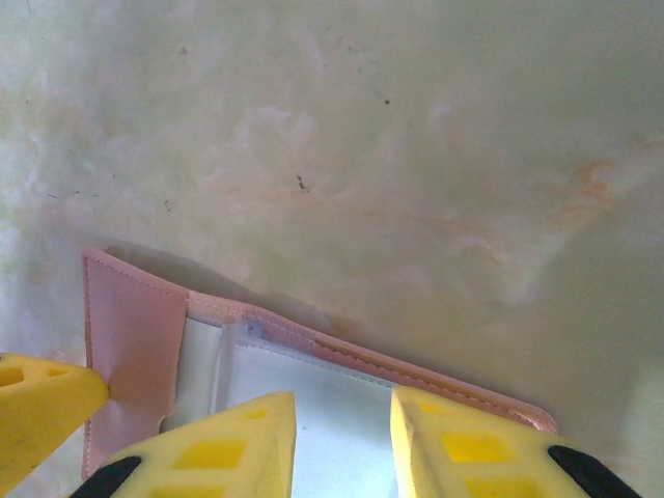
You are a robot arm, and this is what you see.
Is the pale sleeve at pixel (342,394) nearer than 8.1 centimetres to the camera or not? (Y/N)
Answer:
N
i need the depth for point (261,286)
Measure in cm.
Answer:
11.9
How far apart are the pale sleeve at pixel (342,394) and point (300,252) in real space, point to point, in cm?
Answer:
4.0
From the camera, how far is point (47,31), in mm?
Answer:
153
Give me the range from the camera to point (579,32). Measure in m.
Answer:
0.077
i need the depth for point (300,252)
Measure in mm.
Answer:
112
